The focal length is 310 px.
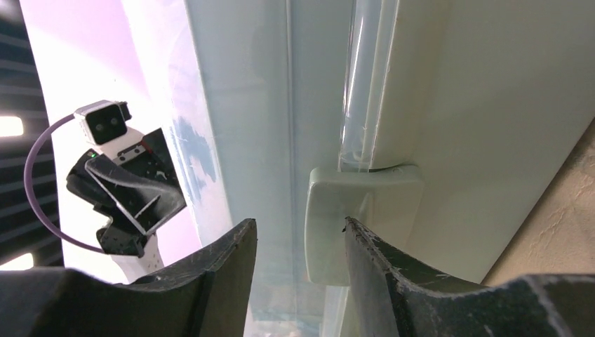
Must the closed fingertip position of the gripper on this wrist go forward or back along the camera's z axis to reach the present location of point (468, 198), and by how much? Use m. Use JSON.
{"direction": "forward", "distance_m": 0.023}

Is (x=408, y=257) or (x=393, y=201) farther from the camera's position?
(x=393, y=201)

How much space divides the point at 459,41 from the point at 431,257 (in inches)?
5.38

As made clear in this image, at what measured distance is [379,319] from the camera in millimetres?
79

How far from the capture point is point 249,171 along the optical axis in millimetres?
170

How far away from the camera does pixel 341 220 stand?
0.16 metres

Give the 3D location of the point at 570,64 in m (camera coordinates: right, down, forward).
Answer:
(0.116, -0.044, 0.126)

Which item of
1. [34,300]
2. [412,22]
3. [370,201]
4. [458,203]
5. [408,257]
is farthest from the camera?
[458,203]

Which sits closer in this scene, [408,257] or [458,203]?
[408,257]

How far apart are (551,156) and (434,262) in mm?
94

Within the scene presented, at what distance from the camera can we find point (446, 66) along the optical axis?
129 mm

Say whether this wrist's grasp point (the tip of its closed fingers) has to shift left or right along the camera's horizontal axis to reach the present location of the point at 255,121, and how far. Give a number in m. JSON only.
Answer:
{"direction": "left", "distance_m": 0.020}

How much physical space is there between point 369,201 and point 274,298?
142mm

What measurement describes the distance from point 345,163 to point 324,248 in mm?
52

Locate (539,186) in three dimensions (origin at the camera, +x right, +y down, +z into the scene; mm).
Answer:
(135, 10, 164)

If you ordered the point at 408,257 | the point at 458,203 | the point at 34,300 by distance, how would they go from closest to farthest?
1. the point at 34,300
2. the point at 408,257
3. the point at 458,203

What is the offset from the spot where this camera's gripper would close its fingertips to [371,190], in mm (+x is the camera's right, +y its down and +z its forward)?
(38, -15, 1)

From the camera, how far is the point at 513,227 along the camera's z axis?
0.607 ft

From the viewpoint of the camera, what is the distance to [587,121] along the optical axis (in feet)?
0.46

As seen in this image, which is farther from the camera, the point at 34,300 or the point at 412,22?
the point at 412,22

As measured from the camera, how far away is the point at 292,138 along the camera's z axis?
6.10 inches

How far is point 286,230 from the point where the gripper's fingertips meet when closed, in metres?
0.05

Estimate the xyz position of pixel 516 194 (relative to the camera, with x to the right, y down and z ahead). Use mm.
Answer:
(124, 15, 169)

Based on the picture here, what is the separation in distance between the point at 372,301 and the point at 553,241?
14.7 centimetres

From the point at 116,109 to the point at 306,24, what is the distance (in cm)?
32.8

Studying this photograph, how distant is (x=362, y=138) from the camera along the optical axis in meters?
0.15

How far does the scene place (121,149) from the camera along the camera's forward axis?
0.36 meters
